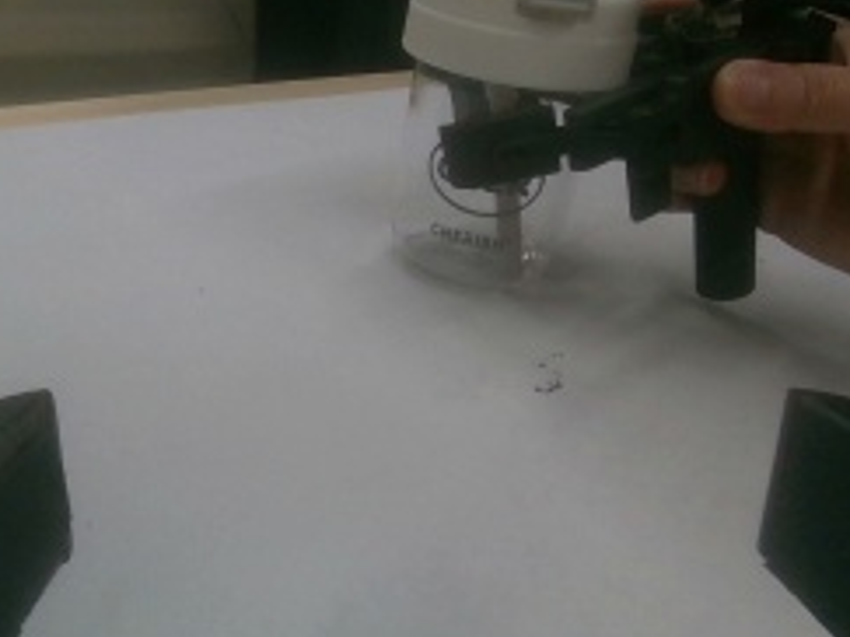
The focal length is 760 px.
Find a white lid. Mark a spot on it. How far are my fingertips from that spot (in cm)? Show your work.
Where the fingertips would meet: at (404, 421), depth ~ 11.4 cm
White lid: at (522, 26), depth ~ 23.3 cm
Forward = object depth - fingertip depth = 23.3 - 11.4 = 11.9 cm
Right of the fingertips ~ 4.7 cm
Down from the fingertips ~ -11.4 cm
Distance = sqrt(forward**2 + right**2 + down**2) = sqrt(11.9**2 + 4.7**2 + (-11.4)**2) = 17.1 cm
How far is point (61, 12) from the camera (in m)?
1.434
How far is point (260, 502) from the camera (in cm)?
19.8
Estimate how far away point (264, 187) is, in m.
0.377
